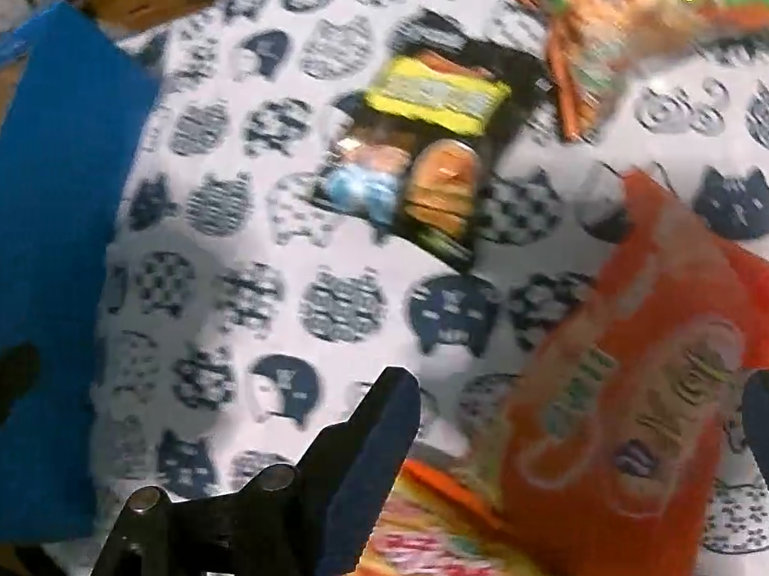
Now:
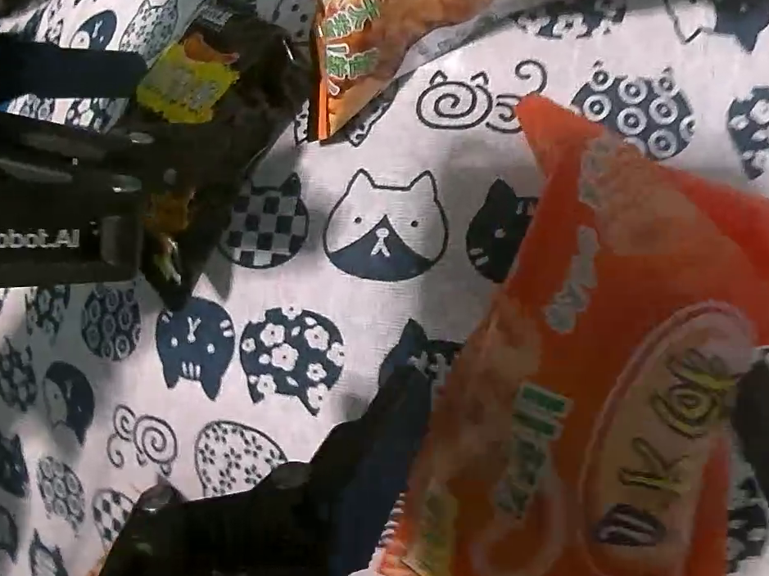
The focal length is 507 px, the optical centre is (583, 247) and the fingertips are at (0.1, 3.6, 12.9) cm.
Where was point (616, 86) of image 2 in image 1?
out of view
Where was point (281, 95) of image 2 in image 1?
[529, 104]
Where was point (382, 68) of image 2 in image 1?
[618, 84]
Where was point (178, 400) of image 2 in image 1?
[436, 365]
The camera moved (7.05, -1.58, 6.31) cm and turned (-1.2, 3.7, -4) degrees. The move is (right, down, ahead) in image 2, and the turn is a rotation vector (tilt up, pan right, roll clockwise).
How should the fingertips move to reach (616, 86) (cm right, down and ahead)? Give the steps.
In image 1: out of view, so can't triangulate
Estimated depth ≈ 16.1 cm
Right of the camera ≈ 1.1 cm
Down from the camera ≈ -5.3 cm
Offset = (right, down, depth) − fingertips = (1.1, -5.3, 16.1) − (0.1, 3.6, 12.9) = (1.0, -8.9, 3.2) cm
Is that point where the fingertips would close? no
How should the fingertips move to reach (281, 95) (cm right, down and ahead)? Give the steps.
In image 1: (529, 104)
Lens distortion: too large to triangulate
Estimated depth ≈ 14.6 cm
Right of the camera ≈ -10.4 cm
Down from the camera ≈ -5.2 cm
Offset = (right, down, depth) − fingertips = (-10.4, -5.2, 14.6) − (0.1, 3.6, 12.9) = (-10.5, -8.8, 1.7) cm
Is that point where the fingertips would close? no
